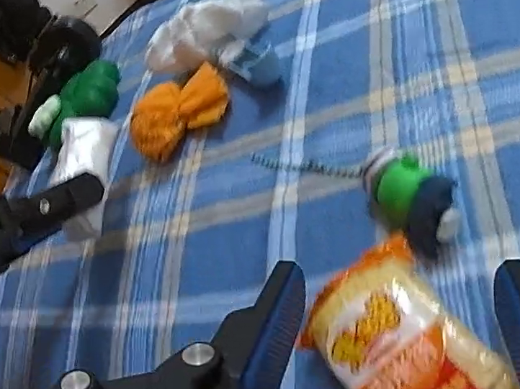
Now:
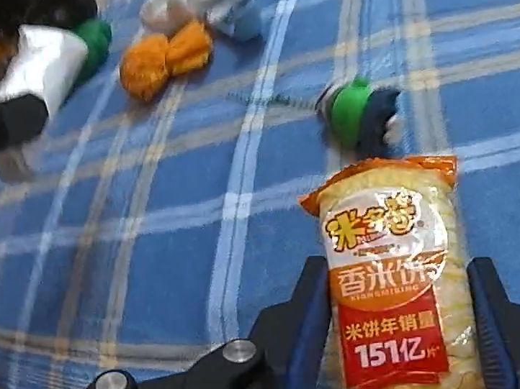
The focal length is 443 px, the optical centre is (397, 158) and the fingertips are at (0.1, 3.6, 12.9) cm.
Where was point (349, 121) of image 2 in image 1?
[397, 204]
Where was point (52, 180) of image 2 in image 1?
[76, 249]
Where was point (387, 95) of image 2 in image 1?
[440, 189]
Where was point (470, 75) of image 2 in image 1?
out of view
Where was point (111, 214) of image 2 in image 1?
[143, 295]
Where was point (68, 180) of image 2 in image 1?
[92, 251]
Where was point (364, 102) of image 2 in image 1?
[415, 189]
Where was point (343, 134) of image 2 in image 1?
[390, 212]
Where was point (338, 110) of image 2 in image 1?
[384, 191]
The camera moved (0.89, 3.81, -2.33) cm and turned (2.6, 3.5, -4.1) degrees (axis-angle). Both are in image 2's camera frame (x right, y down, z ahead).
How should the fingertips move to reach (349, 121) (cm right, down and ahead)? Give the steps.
Same point in image 1: (397, 204)
Lens distortion: small
Without the rotation = (397, 204) rotated by (-2.6, -3.5, 4.1) degrees = (366, 223)
Parallax in y = 223 − 121 = 102 px
Pixels from centre = 223 − 158 = 65 px
Depth = (focal length × move down − pixels from centre × move ahead) ÷ parallax = (443 × 3.81 − 65 × (-2.33)) ÷ 102 = (1687.83 − (-151.45)) ÷ 102 = 1839.28 ÷ 102 = 18.0 cm
Right of the camera = (x − centre x) × depth ÷ focal length = (349 − 397) × 18.0 ÷ 443 = -2.0 cm
Down from the camera = (y − centre y) × depth ÷ focal length = (121 − 158) × 18.0 ÷ 443 = -1.5 cm
Offset = (right, down, depth) − fingertips = (-2.0, -1.5, 18.0) − (0.1, 3.6, 12.9) = (-2.1, -5.1, 5.1) cm
Between the fingers? no
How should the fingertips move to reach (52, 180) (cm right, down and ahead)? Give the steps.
Same point in image 1: (76, 249)
Lens distortion: too large to triangulate
Estimated depth ≈ 23.7 cm
Right of the camera ≈ -23.7 cm
Down from the camera ≈ 1.5 cm
Offset = (right, down, depth) − fingertips = (-23.7, 1.5, 23.7) − (0.1, 3.6, 12.9) = (-23.8, -2.1, 10.8) cm
Between the fingers? no
